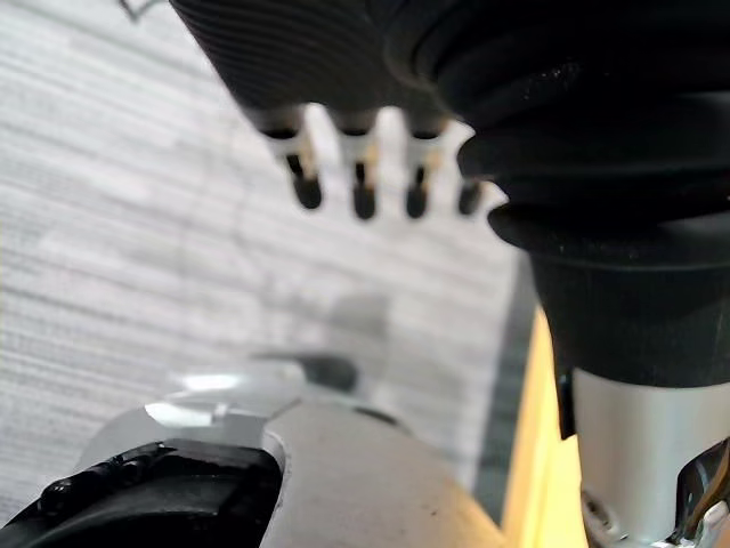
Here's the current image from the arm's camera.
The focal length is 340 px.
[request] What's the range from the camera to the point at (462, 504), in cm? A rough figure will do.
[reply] Around 9 cm.
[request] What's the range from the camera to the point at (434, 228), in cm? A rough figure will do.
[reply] Around 65 cm.
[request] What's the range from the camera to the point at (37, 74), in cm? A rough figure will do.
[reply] Around 52 cm.
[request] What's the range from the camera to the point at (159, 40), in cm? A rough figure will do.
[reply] Around 57 cm.
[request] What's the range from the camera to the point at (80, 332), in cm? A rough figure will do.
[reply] Around 49 cm.
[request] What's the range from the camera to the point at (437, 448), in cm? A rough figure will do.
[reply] Around 59 cm.
